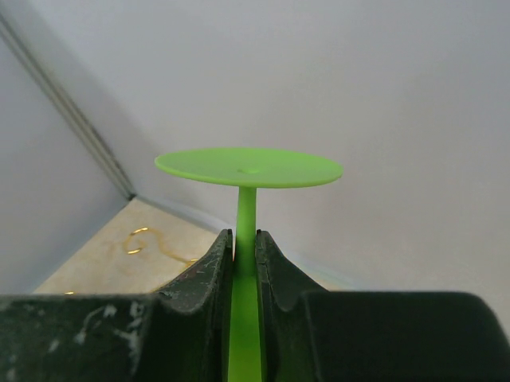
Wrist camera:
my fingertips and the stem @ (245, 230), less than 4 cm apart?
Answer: Yes.
